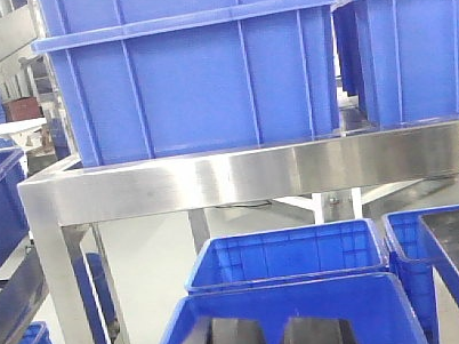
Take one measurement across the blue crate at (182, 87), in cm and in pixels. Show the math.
Real size ≈ 31.8 cm
Edge pixels: (66, 107), (332, 62)
Size in pixels = √((332 − 66)² + (107 − 62)²) = 270 px
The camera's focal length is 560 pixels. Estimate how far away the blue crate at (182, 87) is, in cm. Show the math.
Distance from the camera = focal length × real size / size in pixels = 560 × 31.8 / 270 = 66.0 cm
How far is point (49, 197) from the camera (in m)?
0.65
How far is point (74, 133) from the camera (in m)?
0.70
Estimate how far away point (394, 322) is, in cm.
107.2
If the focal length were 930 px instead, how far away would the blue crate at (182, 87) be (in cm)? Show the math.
Distance from the camera = focal length × real size / size in pixels = 930 × 31.8 / 270 = 109.5 cm
